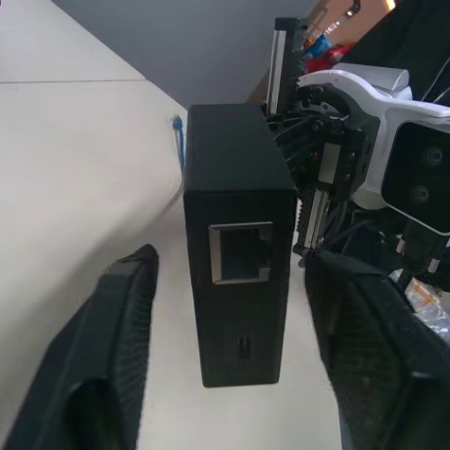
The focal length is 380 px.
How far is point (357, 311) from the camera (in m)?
0.073
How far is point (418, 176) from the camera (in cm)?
14.8
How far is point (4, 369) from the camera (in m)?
0.161
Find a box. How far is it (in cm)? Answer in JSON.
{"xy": [233, 245], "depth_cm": 8.7}
